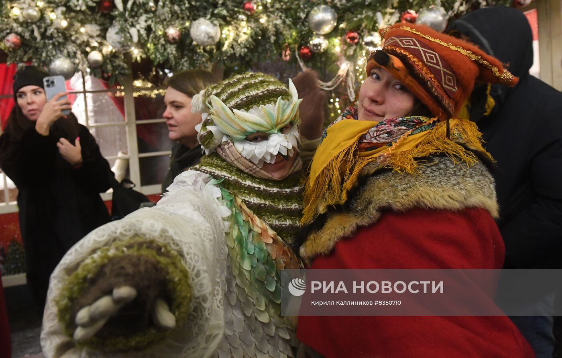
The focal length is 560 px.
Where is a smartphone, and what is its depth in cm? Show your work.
Position in the image: (55, 88)
Endpoints: (49, 75), (67, 115)
Size in pixels = √((67 − 49)² + (115 − 75)²) = 44 px
True size ≈ 17.4 cm
Distance from the camera = focal length × true size / size in pixels = 560 × 17.4 / 44 = 221.5 cm
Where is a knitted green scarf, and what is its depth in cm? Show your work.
Position in the image: (261, 193)
Endpoints: (201, 158), (300, 218)
Size in pixels = √((300 − 201)² + (218 − 158)²) = 116 px
True size ≈ 27.3 cm
Distance from the camera = focal length × true size / size in pixels = 560 × 27.3 / 116 = 131.8 cm
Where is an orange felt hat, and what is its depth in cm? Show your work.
Position in the image: (436, 66)
Endpoints: (371, 51), (513, 85)
Size in pixels = √((513 − 371)² + (85 − 51)²) = 146 px
True size ≈ 31.6 cm
Distance from the camera = focal length × true size / size in pixels = 560 × 31.6 / 146 = 121.2 cm
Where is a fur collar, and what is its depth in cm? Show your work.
Position in the image: (401, 198)
Endpoints: (295, 240), (489, 172)
Size in pixels = √((489 − 295)² + (240 − 172)²) = 206 px
True size ≈ 41.8 cm
Distance from the camera = focal length × true size / size in pixels = 560 × 41.8 / 206 = 113.6 cm
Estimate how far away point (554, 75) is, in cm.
319.9
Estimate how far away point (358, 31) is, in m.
2.69
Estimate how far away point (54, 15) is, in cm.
243.6
